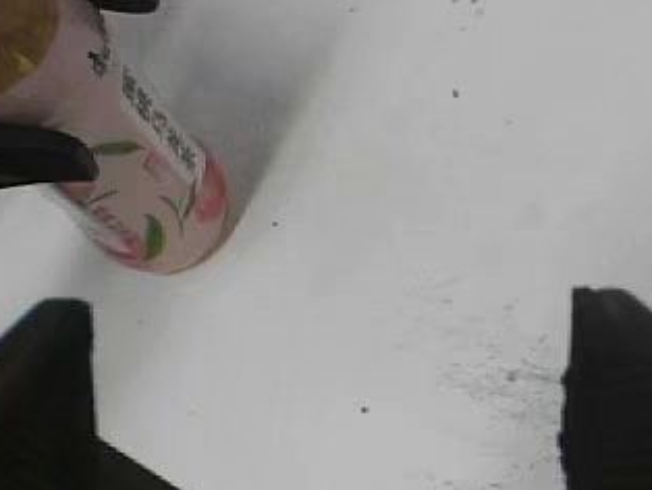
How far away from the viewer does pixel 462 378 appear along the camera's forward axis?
43.0 centimetres

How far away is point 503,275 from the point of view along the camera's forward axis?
439mm

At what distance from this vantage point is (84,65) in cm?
33.1

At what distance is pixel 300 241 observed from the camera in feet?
1.528

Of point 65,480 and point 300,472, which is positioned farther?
point 300,472

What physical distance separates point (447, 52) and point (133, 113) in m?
0.177

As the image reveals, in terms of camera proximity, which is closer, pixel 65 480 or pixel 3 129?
pixel 65 480

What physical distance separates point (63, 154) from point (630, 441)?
25.5cm

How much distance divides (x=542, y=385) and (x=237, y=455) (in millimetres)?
131

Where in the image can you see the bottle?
[133,160]

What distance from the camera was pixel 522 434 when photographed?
1.368 feet

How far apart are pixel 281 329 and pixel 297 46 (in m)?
0.143

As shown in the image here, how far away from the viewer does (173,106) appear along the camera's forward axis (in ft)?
1.654

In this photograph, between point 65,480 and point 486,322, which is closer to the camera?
point 65,480

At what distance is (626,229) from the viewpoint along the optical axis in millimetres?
434

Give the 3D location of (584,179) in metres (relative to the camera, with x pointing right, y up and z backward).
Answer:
(0.113, 0.029, -0.445)

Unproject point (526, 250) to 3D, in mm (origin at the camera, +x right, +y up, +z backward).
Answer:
(87, -2, -440)

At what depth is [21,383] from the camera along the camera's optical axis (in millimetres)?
98
